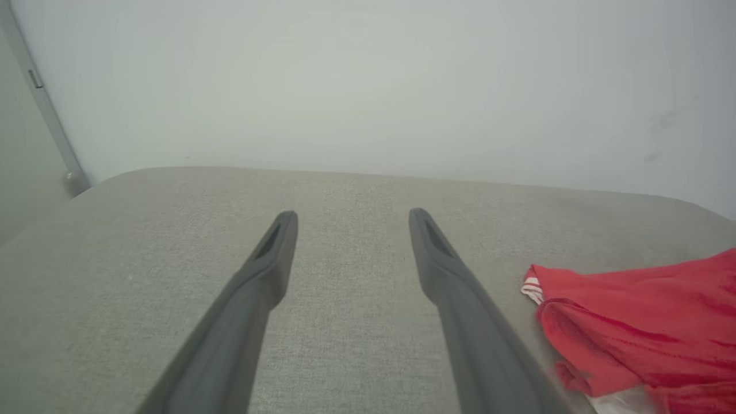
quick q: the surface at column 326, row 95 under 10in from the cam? No
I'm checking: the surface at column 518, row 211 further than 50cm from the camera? No
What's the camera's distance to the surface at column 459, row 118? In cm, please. About 62.6cm
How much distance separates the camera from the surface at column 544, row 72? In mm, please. About 577mm
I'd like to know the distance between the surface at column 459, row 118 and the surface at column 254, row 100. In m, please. About 0.449m
